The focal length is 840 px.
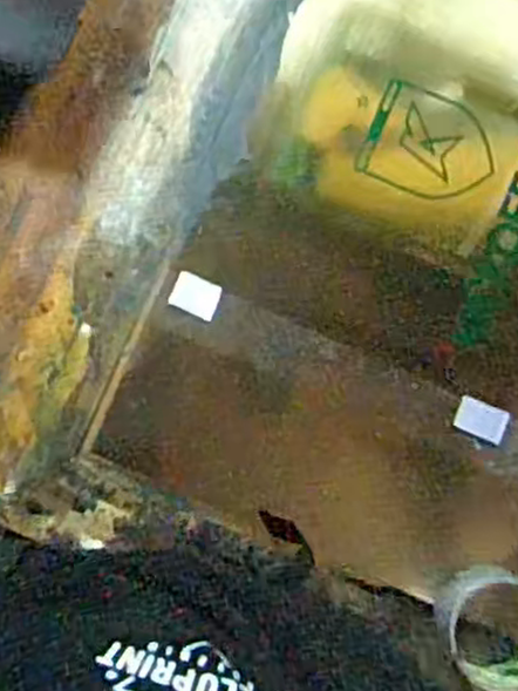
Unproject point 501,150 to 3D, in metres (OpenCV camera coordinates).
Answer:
(0.208, -0.168, 0.724)

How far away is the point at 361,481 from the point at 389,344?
11.6 centimetres

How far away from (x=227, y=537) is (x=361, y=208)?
0.971ft

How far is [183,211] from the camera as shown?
704 mm

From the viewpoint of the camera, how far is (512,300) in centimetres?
72.2

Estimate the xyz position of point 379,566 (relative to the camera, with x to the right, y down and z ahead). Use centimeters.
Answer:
(9.6, 17.6, 70.2)

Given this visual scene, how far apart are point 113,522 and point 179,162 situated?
303 mm

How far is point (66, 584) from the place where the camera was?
67.4cm

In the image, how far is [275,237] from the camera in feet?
2.348

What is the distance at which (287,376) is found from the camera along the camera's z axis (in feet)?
2.354

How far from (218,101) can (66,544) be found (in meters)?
0.390

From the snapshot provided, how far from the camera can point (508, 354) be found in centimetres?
72.1

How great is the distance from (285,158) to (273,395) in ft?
0.666

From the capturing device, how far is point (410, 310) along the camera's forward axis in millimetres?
723

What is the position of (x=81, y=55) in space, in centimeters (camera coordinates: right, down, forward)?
(-15.2, -24.7, 69.3)

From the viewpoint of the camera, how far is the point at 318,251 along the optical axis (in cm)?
72.1

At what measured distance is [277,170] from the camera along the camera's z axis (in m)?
0.714

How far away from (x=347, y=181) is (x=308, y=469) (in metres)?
0.246
